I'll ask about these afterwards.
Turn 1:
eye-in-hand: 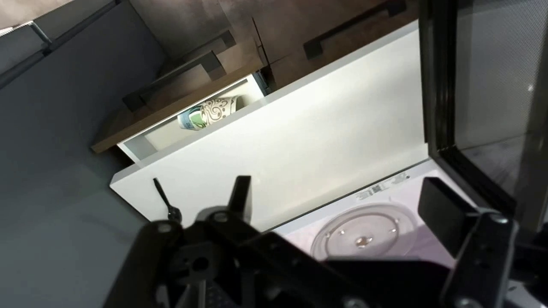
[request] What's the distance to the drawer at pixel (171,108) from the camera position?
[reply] 24.7 inches.
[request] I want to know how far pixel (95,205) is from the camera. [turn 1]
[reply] 23.6 inches.
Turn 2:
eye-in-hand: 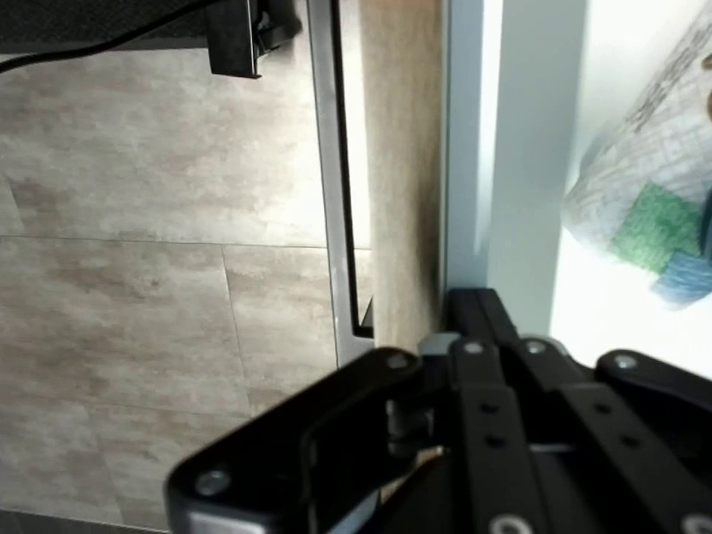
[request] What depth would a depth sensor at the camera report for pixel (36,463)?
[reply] 63.4 inches.
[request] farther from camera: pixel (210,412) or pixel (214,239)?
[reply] Pixel (210,412).
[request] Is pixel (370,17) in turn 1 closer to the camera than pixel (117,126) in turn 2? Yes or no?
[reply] Yes.
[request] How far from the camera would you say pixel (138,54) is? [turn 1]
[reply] 42.4 inches.
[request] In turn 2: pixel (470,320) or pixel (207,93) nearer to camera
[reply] Pixel (470,320).
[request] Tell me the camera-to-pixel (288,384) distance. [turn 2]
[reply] 50.6 inches.
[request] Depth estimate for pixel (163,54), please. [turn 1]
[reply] 49.9 inches.
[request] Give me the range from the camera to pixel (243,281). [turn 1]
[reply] 3.8 inches.
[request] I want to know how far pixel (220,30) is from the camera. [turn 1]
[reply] 51.0 inches.
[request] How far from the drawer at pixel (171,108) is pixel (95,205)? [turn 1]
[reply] 9.3 inches.
